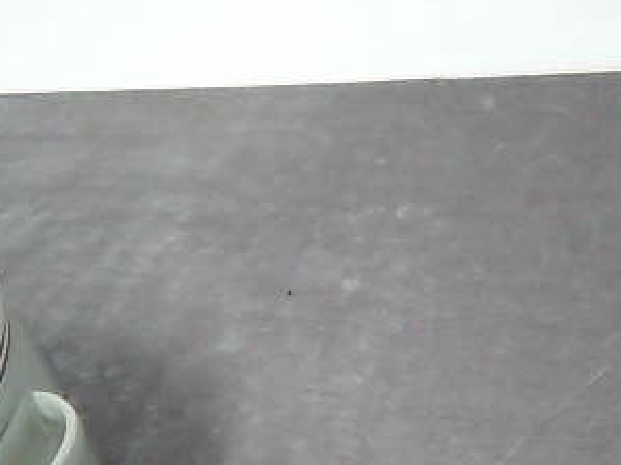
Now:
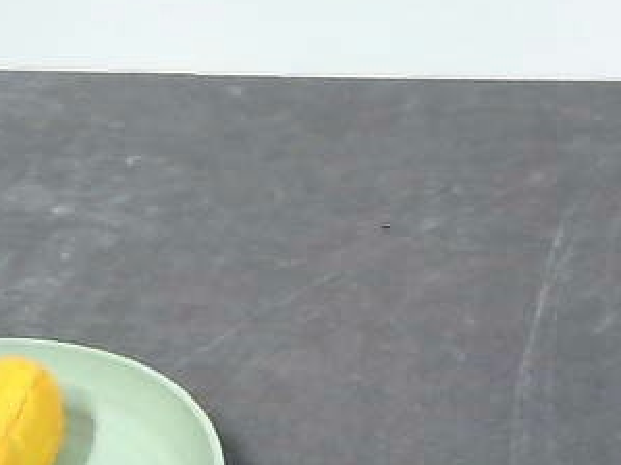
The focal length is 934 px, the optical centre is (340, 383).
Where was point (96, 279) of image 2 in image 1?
[394, 375]
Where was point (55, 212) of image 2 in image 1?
[345, 288]
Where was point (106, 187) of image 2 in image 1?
[385, 253]
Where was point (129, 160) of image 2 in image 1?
[400, 214]
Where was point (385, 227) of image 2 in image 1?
out of view
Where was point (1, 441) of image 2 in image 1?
out of view
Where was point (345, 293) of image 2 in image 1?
out of view
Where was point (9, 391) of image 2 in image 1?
out of view
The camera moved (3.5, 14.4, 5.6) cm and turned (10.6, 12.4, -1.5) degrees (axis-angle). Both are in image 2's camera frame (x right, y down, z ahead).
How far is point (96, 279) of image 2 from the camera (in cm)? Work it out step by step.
Same point in image 1: (394, 375)
Lens distortion: small
Without the rotation = (394, 375) rotated by (-10.6, -12.4, 1.5) degrees = (187, 550)
Shift in y = 550 - 279 = 271 px
Pixels from centre = 550 - 383 = 167 px
Depth = (focal length * move down - pixels from centre * move ahead) / shift = (934 * 14.4 - 167 * 5.6) / 271 = (13449.6 - 935.2) / 271 = 12514.4 / 271 = 46.2 cm
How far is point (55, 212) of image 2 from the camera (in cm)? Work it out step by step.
Same point in image 1: (345, 288)
Lens distortion: small
Without the rotation = (345, 288) rotated by (-10.6, -12.4, 1.5) degrees = (140, 459)
Shift in y = 459 - 212 = 247 px
Pixels from centre = 459 - 383 = 76 px
Depth = (focal length * move down - pixels from centre * move ahead) / shift = (934 * 14.4 - 76 * 5.6) / 247 = (13449.6 - 425.6) / 247 = 13024 / 247 = 52.7 cm
